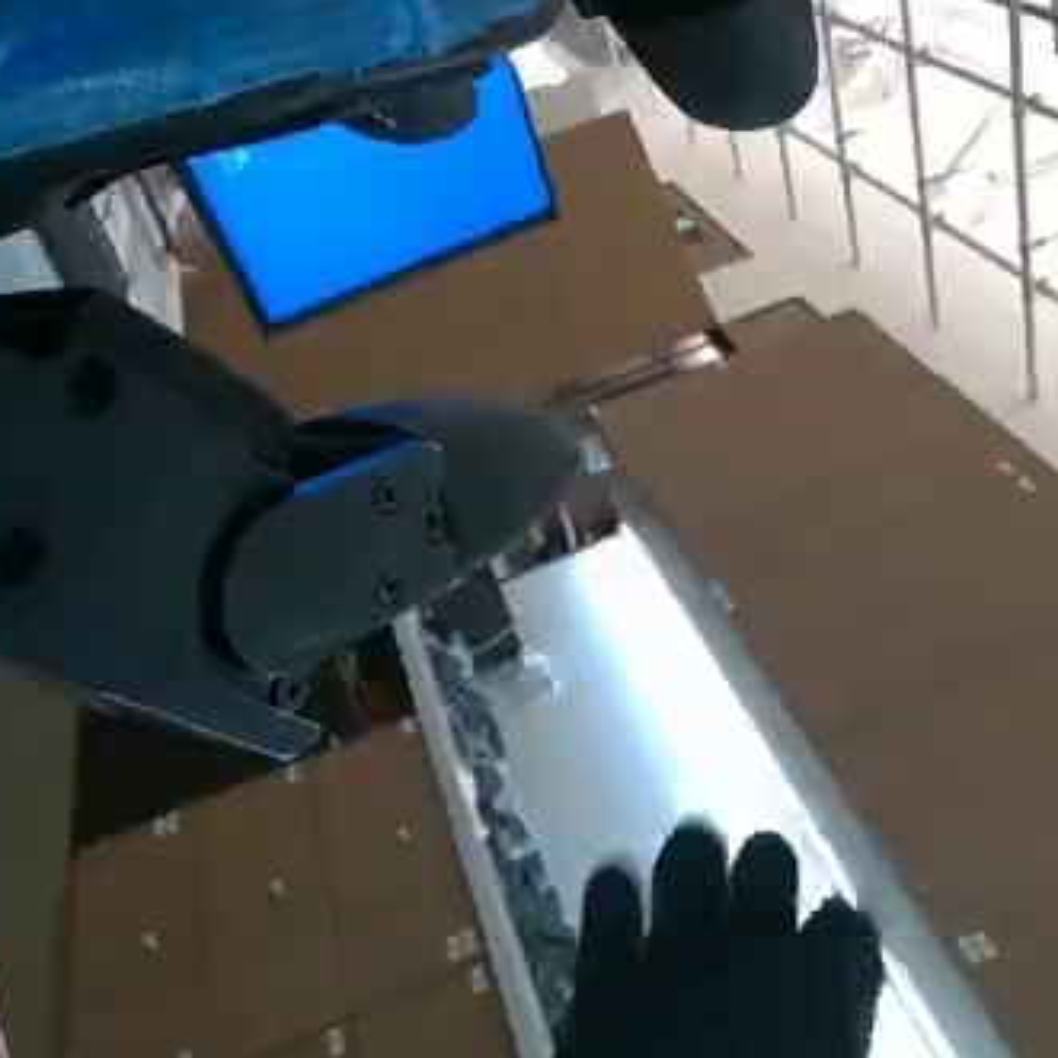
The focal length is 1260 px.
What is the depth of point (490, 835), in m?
2.770
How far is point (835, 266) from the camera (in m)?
4.910
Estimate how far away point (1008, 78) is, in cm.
395.5
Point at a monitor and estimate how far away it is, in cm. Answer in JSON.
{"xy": [330, 212], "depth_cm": 135.8}
